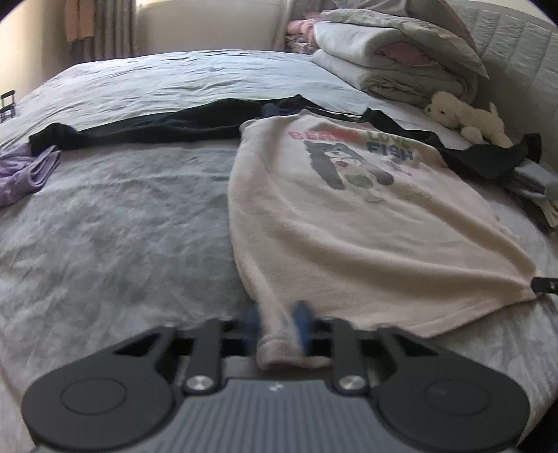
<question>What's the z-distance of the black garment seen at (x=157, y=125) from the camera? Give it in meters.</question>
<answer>0.297 m.</answer>
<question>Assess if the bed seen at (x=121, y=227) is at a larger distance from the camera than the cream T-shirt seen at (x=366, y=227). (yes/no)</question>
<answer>No.</answer>
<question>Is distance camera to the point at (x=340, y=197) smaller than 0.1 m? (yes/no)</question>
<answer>No.</answer>
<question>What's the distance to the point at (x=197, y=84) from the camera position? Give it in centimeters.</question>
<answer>52.3 cm.</answer>
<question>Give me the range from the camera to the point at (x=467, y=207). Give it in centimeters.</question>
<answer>27.6 cm.</answer>
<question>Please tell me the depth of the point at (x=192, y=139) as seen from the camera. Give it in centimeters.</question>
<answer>30.3 cm.</answer>
